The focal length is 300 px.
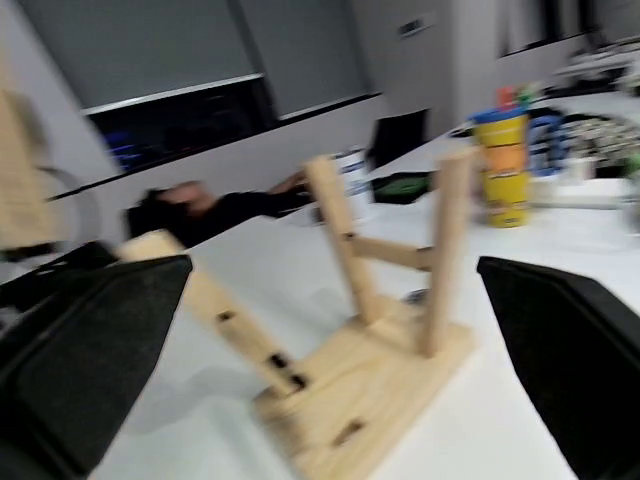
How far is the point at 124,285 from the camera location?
2.71 inches

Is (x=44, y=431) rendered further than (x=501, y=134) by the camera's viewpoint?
No

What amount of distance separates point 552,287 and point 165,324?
9.6 centimetres

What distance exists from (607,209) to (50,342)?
0.725 m

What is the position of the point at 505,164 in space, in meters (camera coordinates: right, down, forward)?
(0.304, -0.152, 0.507)

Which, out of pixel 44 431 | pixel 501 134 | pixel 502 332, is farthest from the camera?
pixel 501 134

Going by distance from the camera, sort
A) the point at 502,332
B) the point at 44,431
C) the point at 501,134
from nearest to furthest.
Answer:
the point at 44,431 → the point at 502,332 → the point at 501,134

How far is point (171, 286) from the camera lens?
0.087m

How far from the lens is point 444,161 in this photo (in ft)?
0.720

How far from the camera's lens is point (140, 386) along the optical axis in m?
0.074

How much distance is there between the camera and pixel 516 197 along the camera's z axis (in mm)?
530

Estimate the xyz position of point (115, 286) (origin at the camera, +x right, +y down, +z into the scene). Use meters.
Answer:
(-0.045, 0.007, 0.066)

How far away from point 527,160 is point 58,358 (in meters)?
0.621

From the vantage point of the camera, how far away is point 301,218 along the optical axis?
2.985 feet

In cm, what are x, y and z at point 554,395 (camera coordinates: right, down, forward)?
(5.1, 3.1, 6.7)

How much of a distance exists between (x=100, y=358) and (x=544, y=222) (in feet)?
2.147

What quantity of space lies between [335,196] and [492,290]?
0.843ft

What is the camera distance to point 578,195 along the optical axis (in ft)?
1.797

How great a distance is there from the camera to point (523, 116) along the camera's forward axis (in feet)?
1.558

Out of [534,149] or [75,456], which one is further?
[534,149]

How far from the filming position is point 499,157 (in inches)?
19.91

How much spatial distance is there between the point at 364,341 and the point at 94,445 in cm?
32.8

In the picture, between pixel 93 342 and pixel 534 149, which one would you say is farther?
pixel 534 149
